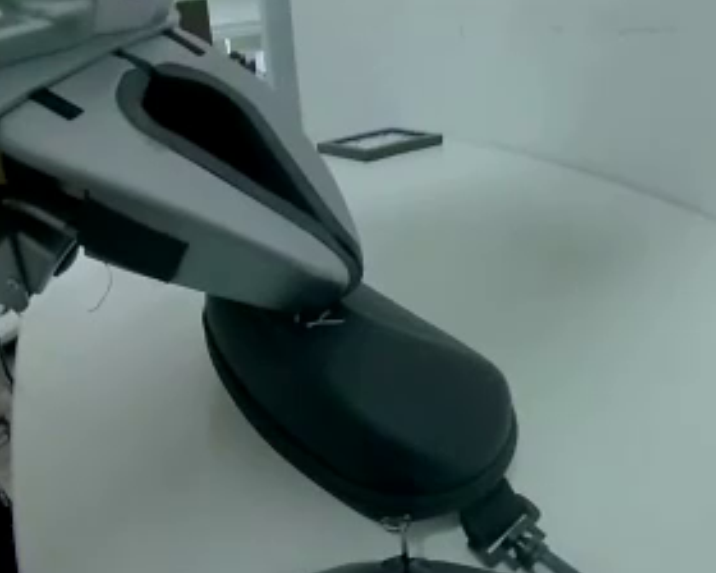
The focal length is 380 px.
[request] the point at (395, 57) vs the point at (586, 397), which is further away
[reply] the point at (395, 57)
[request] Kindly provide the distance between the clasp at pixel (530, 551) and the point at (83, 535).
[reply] ~18.0 cm
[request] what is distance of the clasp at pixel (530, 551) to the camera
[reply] ~10.0 cm
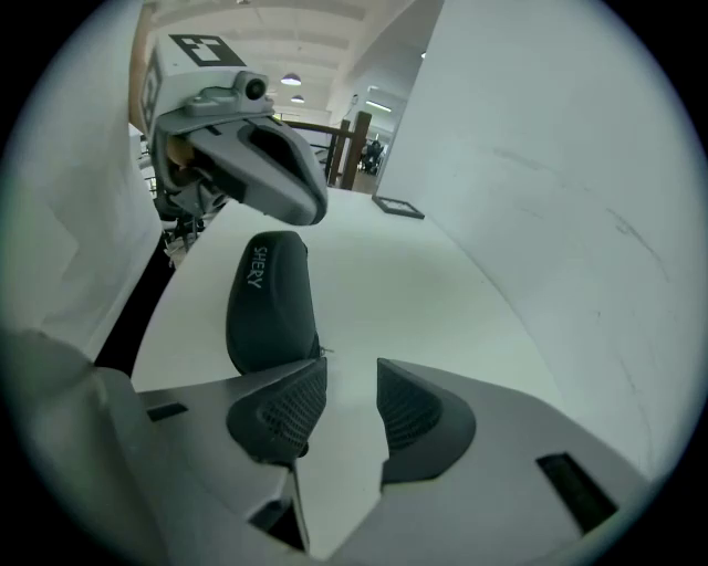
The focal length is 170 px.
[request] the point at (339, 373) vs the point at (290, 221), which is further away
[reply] the point at (339, 373)
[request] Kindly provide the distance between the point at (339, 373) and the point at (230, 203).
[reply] ~42.7 cm
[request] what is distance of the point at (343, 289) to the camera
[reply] ~22.4 cm
